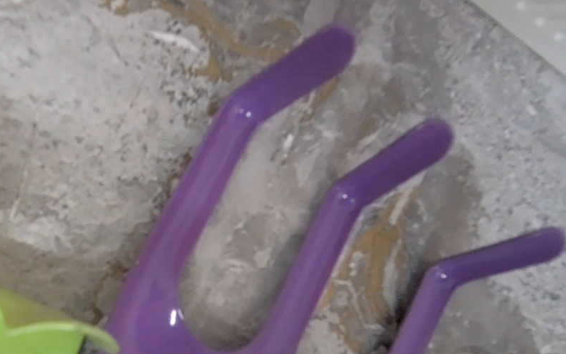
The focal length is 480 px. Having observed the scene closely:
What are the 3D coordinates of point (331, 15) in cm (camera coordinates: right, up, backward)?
(0.9, 3.3, -12.3)

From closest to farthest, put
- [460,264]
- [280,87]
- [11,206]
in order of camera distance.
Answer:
[11,206]
[280,87]
[460,264]

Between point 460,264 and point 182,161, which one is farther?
point 460,264

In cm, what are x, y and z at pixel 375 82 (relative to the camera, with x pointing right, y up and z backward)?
(1.9, 2.0, -12.8)

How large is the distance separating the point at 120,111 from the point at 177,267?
1.27 inches

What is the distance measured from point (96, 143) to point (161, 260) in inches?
1.02

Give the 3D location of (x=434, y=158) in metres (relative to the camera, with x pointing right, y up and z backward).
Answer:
(0.033, 0.003, -0.130)

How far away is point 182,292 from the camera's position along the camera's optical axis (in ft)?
0.33

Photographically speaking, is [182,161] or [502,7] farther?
[502,7]

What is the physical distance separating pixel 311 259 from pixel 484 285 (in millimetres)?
56

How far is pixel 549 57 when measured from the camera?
15.0 centimetres

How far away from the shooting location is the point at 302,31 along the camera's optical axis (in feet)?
0.39

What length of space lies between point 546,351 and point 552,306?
1.2cm

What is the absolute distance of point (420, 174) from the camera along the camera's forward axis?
134 mm

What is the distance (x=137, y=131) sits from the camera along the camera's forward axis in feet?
0.32

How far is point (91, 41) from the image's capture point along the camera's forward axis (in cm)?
9.3

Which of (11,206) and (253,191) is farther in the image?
(253,191)

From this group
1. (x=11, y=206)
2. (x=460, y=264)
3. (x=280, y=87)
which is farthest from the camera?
(x=460, y=264)

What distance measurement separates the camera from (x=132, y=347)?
0.09 m

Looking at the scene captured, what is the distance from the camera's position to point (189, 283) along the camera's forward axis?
0.10m

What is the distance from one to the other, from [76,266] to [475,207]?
0.10 m

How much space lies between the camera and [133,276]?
91 mm

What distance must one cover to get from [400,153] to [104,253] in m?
0.07
